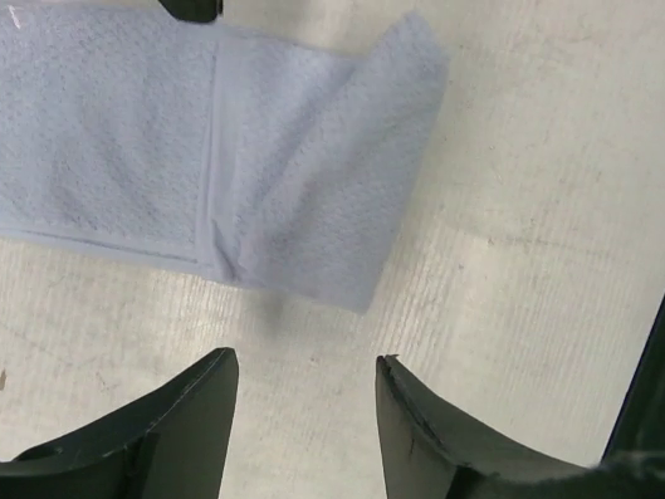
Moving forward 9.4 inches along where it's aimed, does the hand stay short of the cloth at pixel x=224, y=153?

No

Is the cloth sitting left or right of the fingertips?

Left

